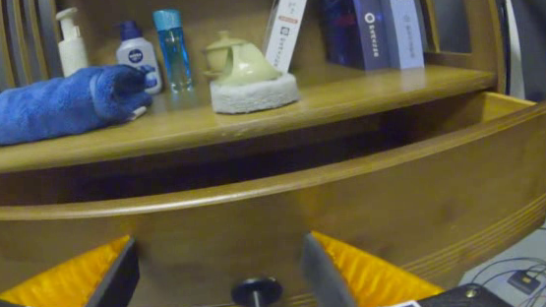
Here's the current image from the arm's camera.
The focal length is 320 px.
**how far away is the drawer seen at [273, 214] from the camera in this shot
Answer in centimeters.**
Depth: 15.2cm.

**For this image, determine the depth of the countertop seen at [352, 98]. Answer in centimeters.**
25.1cm, roughly.

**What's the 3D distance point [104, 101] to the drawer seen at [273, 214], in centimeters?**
Approximately 20.2cm.

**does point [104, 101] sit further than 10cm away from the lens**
Yes.

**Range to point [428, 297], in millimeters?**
It's about 86mm away.

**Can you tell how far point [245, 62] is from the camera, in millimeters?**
Approximately 259mm.

